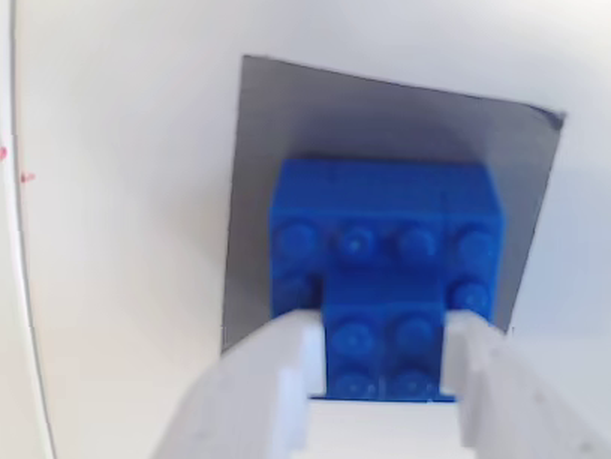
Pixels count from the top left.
Relative to the camera, is the point at (467,455) farther off than the point at (578,132)? Return a boolean. true
Estimate how far the blue Lego brick at (381,237) lies from the point at (466,207) in the physical scene. Answer in millimeters. about 13 mm
Which of the blue Lego brick at (381,237) or the point at (198,453) is the shorter distance from the camera? the point at (198,453)
Which is further into the scene, the point at (466,207) or the point at (204,230)? the point at (204,230)
Depth estimate for the point at (32,249), please. Answer in millimeters. about 149 mm
is the point at (472,188) further away than 63 mm from cam
Return a boolean. true
Please compute the straight-line distance between the point at (472,188) and the point at (198,453). Answer in millimeters. about 61 mm
